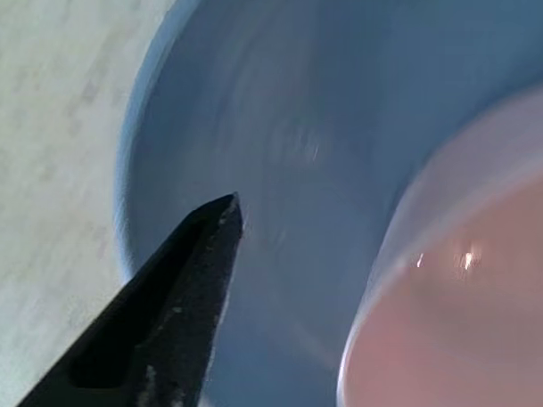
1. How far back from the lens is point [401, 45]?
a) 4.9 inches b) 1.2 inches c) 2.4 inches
a
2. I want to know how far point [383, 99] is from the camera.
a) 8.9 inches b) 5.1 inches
b
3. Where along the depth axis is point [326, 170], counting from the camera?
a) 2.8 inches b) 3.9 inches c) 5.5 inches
c
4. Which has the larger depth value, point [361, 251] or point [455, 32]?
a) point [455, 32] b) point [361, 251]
b
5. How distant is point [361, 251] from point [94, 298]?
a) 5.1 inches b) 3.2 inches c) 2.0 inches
b
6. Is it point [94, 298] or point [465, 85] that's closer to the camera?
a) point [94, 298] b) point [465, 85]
b
